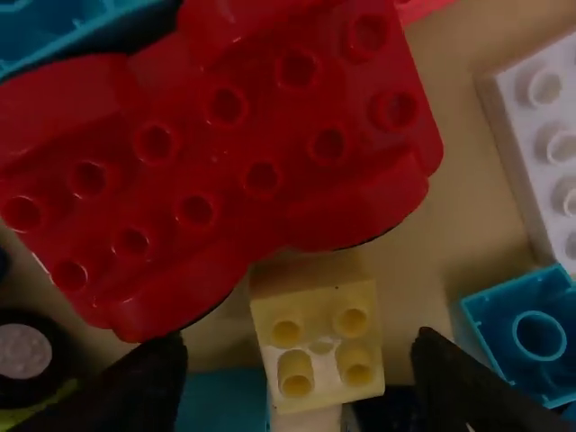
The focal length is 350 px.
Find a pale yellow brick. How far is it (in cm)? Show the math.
Pixel: (320, 338)
Endpoints: (257, 340), (378, 324)
Size in pixels = sqrt((378 - 257)^2 + (340 - 324)^2) = 122 px
Real size: about 3.2 cm
Distance from the camera = focal length * real size / size in pixels = 350 * 3.2 / 122 = 9.2 cm
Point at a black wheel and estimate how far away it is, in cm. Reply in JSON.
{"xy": [28, 354], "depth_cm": 9.5}
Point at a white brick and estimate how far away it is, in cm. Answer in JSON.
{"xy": [540, 136], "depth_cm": 9.4}
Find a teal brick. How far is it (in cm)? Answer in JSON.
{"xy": [530, 332], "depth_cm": 10.4}
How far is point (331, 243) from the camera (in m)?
0.08
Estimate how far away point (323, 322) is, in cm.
9.1
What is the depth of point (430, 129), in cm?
7.8
